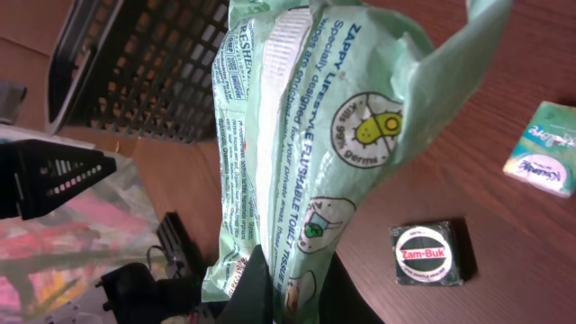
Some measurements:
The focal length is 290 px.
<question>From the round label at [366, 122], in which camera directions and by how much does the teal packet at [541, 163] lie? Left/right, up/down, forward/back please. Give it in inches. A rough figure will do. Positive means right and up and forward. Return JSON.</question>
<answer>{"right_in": 8, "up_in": 0, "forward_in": 8}</answer>
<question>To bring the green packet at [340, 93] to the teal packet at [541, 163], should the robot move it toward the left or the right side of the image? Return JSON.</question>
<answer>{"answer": "right"}</answer>
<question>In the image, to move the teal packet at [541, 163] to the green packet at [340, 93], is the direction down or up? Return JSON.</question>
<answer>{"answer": "up"}</answer>
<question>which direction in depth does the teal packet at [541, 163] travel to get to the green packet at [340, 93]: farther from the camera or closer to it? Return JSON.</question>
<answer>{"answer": "closer"}</answer>
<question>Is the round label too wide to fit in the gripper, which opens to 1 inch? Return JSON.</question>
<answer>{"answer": false}</answer>
